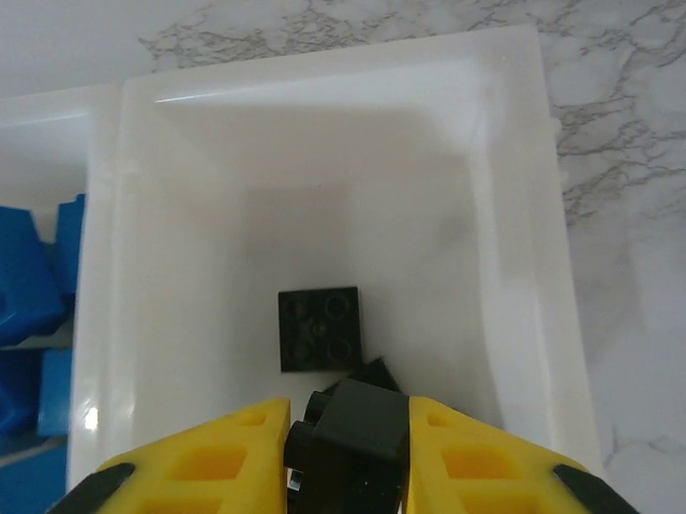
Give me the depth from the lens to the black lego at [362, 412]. 85 mm
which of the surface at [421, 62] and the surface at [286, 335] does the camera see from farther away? the surface at [286, 335]
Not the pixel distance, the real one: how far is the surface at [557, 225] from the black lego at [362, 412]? 65 mm
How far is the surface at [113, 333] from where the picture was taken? 112 mm
